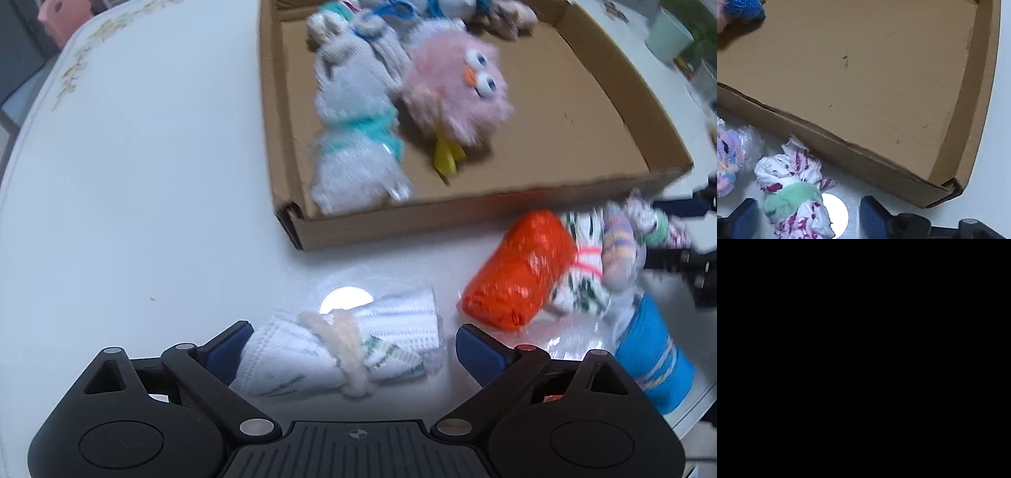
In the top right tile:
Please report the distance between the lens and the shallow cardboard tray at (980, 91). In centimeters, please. 14.6 cm.
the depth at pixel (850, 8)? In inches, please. 8.7 in.
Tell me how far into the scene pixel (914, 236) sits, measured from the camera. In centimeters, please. 8.3 cm.
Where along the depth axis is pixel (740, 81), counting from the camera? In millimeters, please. 178 mm.
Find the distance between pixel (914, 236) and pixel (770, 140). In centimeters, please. 11.0 cm.
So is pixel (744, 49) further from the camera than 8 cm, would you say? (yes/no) Yes.
